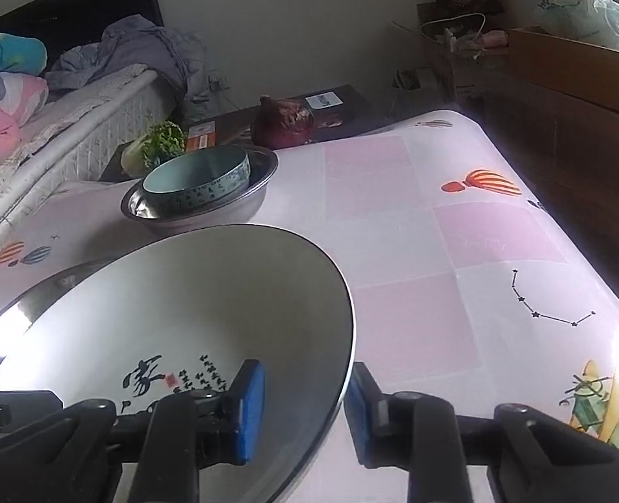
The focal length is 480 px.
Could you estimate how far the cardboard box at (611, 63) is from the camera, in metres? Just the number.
0.733
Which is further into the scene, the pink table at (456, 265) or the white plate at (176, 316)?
pink table
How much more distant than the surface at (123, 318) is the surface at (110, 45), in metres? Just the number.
1.330
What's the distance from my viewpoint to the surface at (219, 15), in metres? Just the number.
1.796
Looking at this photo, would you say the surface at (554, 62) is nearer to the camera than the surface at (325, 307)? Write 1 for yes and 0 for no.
0
